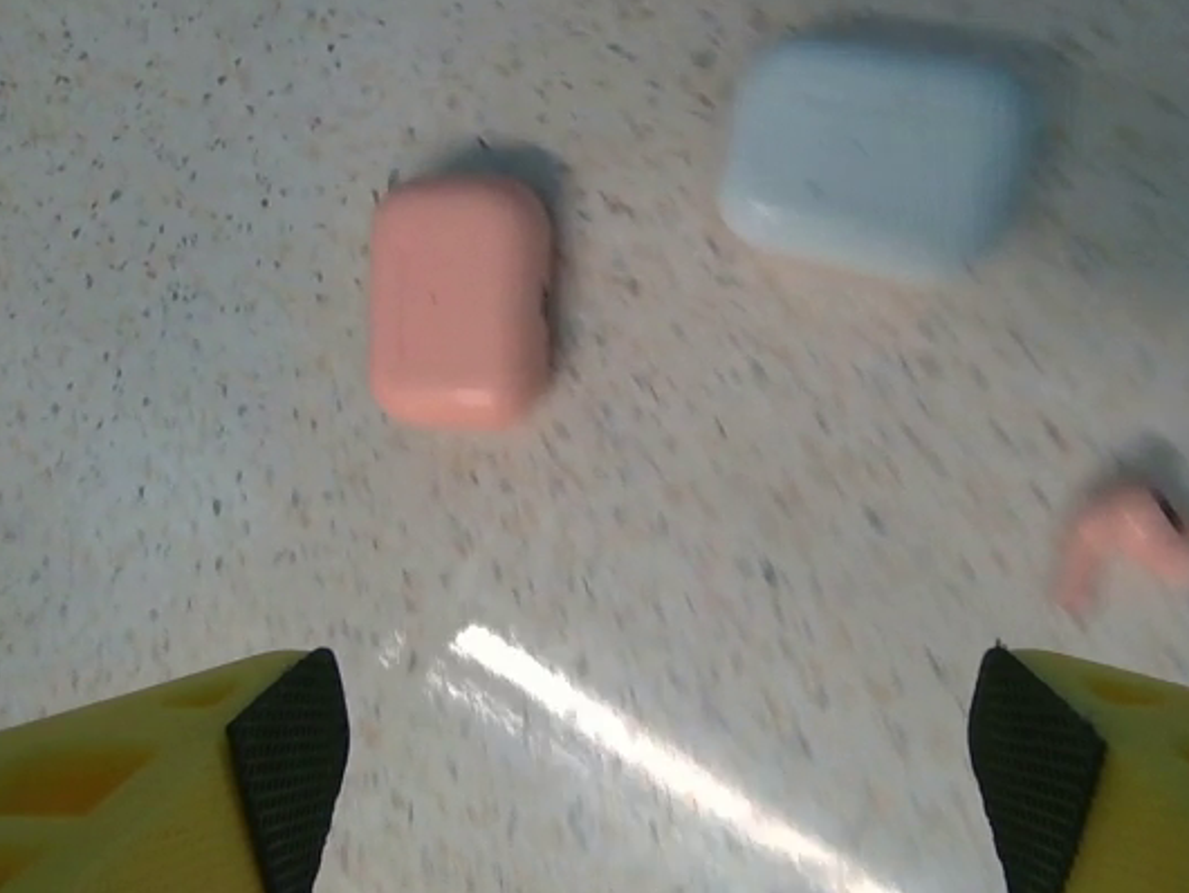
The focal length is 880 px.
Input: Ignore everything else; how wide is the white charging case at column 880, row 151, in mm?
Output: 57mm
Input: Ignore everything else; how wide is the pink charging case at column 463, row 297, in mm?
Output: 44mm
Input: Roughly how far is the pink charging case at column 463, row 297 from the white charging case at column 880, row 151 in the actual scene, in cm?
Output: 9.4cm
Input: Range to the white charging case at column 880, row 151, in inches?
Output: 6.7in
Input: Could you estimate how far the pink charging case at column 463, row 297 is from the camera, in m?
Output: 0.198m
